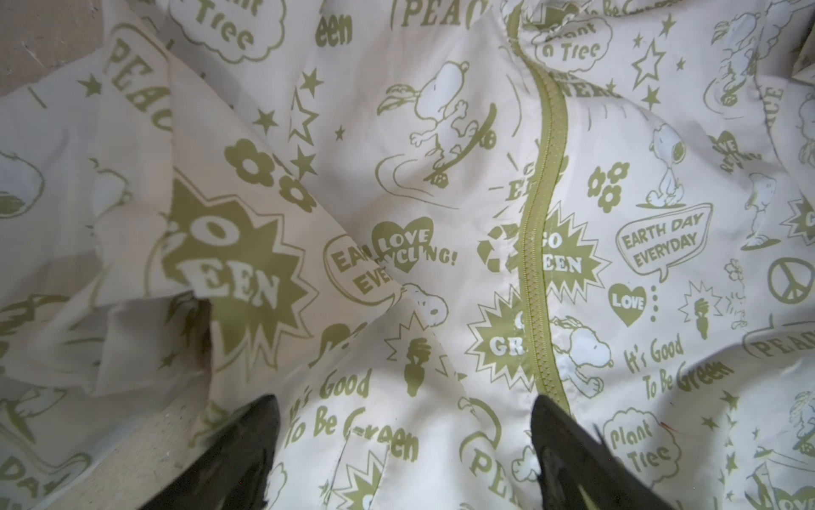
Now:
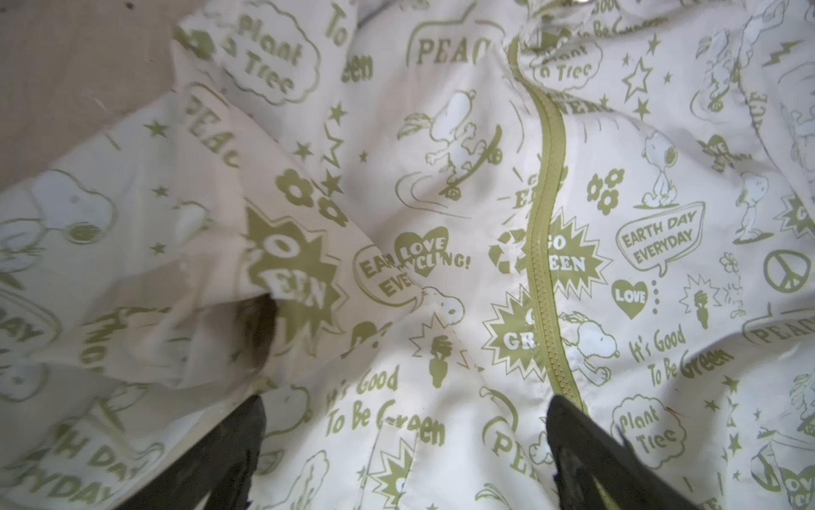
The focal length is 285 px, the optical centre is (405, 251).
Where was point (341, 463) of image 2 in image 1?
[302, 475]
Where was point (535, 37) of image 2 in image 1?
[539, 12]
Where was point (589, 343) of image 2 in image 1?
[582, 351]
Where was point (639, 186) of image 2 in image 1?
[644, 183]
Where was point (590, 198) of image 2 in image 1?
[590, 193]
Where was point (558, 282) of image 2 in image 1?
[551, 283]
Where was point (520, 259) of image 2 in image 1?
[511, 257]
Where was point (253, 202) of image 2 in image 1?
[184, 174]
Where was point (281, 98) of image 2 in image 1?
[238, 55]
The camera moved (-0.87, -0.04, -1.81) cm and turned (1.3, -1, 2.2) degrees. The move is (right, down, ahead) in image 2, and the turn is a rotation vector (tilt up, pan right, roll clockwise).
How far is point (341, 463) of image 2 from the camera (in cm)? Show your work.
Same point in image 1: (302, 475)
Lens distortion: small, but non-square pixels can throw off triangulation
Depth ~ 15.3 cm
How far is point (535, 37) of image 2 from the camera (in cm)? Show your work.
Same point in image 1: (539, 12)
Lens distortion: small, but non-square pixels can throw off triangulation
Depth ~ 20.4 cm
